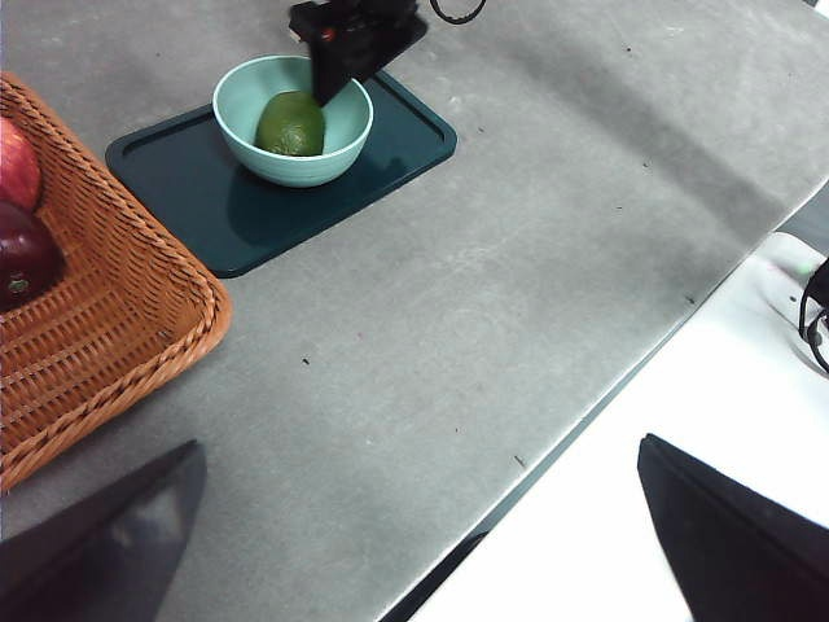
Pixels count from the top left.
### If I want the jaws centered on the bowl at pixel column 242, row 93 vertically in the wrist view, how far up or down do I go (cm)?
6.9cm up

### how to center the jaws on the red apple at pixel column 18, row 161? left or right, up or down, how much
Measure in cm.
26.2cm left / 2.9cm up

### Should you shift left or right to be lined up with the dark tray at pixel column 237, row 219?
Left

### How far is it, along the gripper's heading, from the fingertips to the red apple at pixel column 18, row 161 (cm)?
28.4cm

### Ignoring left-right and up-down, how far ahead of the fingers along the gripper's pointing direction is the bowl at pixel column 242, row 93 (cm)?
40.5cm

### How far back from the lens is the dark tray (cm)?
45.8cm

